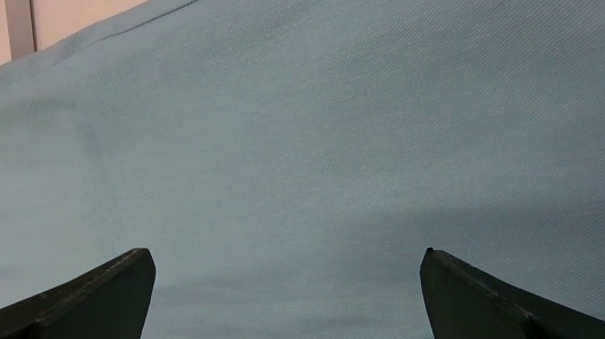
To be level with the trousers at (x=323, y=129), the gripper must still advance 10.9 centimetres.
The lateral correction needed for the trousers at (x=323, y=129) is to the right.
